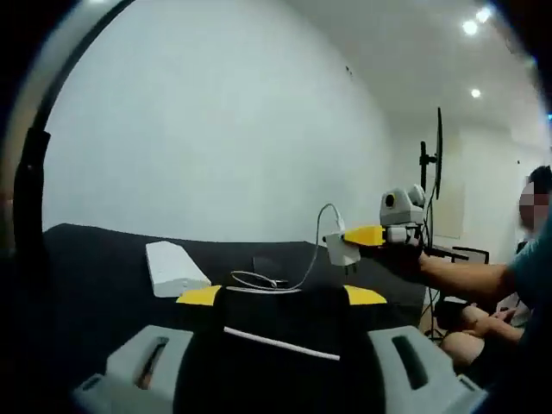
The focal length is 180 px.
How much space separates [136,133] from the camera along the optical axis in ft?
1.441

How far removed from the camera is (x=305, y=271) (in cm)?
50.6

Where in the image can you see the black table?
(95, 276)

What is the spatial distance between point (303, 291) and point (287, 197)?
23.49 inches

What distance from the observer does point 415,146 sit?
1.859 m

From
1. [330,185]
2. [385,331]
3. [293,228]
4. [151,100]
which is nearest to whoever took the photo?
[385,331]

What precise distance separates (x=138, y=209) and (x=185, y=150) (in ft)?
0.878

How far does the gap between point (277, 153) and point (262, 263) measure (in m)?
0.528

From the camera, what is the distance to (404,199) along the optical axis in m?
0.255

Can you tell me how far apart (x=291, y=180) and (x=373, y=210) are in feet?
4.025

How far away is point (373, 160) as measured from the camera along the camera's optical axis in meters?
1.609

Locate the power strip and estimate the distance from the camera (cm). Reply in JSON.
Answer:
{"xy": [174, 267], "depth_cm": 27.4}

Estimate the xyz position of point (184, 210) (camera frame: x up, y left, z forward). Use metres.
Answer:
(-0.009, 0.340, 0.594)

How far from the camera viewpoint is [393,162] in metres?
2.101

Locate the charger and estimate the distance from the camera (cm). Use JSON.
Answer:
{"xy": [341, 250], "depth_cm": 22.7}

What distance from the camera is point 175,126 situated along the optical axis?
52.9cm

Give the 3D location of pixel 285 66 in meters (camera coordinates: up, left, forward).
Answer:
(0.800, -0.040, 0.806)

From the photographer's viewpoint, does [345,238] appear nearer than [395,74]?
Yes

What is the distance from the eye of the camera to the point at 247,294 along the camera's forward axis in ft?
1.029

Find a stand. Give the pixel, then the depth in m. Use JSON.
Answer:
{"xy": [424, 171], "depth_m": 0.811}

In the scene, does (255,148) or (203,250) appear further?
(255,148)
